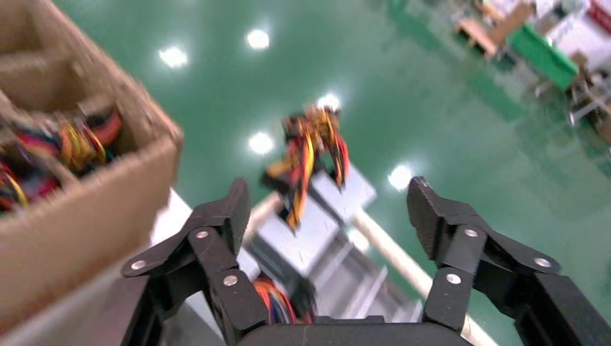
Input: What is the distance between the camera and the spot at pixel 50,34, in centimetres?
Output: approximately 37.2 centimetres
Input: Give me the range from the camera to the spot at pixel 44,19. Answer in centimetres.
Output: approximately 36.7 centimetres
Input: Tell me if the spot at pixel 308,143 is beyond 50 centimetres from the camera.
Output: no
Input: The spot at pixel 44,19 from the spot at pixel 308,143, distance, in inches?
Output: approximately 13.5 inches
